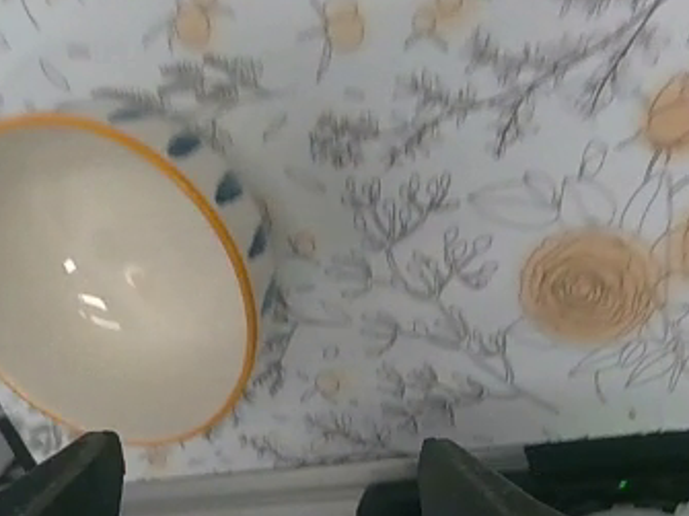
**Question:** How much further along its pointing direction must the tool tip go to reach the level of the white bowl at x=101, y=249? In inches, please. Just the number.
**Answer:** 5

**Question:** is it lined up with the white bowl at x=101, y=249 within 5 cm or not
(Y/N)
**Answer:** N

